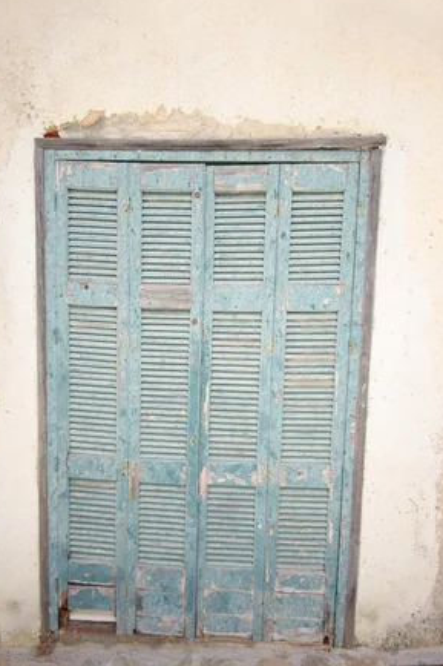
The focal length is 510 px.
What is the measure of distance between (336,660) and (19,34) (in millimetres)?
3693

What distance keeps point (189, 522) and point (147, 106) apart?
2.22 metres

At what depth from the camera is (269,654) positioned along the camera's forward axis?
8.95 ft

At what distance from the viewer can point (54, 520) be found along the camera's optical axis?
9.15 ft

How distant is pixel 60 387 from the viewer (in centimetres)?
275

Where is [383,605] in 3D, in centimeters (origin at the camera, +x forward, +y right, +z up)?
(276, 91, -152)

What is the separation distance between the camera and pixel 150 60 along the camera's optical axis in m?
2.64

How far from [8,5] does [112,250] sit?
4.28 ft

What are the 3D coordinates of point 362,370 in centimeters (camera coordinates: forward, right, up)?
(269, 75, -20)

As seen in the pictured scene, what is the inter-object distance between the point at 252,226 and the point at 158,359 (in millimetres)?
862

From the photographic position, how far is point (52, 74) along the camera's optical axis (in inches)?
105

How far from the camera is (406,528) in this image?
275 centimetres

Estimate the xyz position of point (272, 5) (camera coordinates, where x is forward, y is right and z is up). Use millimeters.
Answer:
(2603, 247, 1601)

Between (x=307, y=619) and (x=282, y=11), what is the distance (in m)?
3.19

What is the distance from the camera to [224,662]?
2665mm

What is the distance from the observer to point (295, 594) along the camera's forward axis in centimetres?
277

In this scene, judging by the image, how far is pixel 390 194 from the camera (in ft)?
8.69

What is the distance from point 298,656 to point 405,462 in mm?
1233
